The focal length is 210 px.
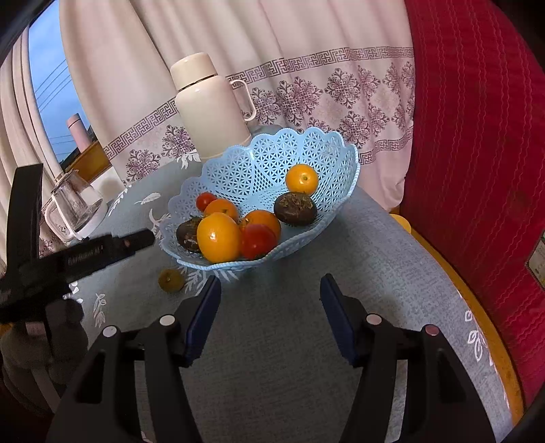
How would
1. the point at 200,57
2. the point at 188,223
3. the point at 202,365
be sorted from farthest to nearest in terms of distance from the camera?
the point at 200,57, the point at 188,223, the point at 202,365

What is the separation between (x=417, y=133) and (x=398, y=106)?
20.3cm

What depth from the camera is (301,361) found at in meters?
0.109

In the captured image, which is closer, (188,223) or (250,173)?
(188,223)

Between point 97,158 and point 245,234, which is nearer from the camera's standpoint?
point 245,234

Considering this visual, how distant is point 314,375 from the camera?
100 millimetres

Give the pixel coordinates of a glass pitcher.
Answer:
(73, 204)

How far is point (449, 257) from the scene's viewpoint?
721mm

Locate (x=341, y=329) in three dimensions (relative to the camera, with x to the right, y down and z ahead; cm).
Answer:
(3.0, 4.4, 7.7)

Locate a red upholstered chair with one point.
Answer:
(477, 136)

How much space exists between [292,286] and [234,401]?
0.320 ft

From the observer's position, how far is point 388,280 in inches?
5.18

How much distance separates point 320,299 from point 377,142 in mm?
834

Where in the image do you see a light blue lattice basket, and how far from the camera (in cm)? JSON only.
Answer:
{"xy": [307, 150], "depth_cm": 25.2}

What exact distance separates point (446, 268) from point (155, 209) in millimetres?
1140

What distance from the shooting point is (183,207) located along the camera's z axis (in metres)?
0.244

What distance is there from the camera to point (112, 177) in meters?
0.611

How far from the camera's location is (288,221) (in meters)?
0.193

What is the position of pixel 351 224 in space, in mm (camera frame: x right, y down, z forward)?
(76, 0, 187)

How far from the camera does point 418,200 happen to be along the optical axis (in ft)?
2.792

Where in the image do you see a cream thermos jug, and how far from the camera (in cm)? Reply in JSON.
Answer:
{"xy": [211, 106], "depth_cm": 33.8}
